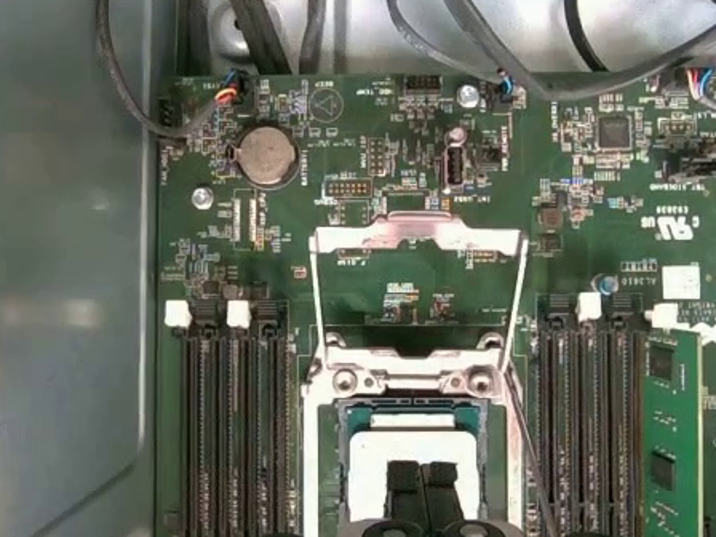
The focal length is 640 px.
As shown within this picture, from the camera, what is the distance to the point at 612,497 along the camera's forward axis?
0.708ft

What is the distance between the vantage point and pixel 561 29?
0.758 ft

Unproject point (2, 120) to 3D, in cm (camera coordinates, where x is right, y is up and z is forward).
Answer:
(-8.1, 3.4, 14.5)

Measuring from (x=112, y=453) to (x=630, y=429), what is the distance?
16.9 centimetres

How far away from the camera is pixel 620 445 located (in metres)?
0.217

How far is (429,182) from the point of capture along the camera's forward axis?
223 mm

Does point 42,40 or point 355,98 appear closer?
point 42,40

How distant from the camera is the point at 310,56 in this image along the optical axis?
0.239m

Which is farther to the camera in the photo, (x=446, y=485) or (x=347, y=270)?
(x=347, y=270)

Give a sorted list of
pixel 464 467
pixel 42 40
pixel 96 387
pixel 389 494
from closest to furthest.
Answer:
pixel 389 494, pixel 42 40, pixel 96 387, pixel 464 467

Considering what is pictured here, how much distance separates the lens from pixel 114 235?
0.203 m

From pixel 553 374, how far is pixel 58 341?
154 millimetres

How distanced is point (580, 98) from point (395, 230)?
0.078 metres

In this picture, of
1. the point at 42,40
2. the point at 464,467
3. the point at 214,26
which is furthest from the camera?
the point at 214,26

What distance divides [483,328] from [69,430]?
0.132 m

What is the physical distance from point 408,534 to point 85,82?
0.150m

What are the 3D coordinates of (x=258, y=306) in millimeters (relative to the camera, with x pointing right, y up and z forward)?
(-34, -13, 221)

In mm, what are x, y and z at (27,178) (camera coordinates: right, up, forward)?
(-80, 22, 155)

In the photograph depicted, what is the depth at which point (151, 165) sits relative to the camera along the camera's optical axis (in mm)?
226

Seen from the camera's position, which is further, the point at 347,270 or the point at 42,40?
the point at 347,270

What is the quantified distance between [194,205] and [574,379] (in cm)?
14.7

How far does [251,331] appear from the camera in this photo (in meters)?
0.221

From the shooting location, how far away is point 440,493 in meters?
0.138
